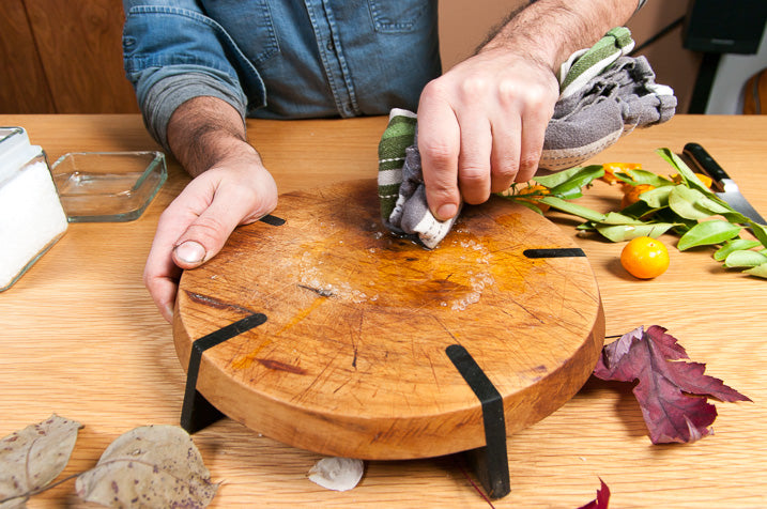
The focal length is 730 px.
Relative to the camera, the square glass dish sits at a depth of 78.5 cm.
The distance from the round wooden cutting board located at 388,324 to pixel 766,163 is 55.4 cm.
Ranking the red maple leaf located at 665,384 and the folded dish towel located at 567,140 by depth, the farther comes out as the folded dish towel.
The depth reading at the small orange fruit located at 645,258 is 62.0 cm.
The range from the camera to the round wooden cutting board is 50.1 cm.
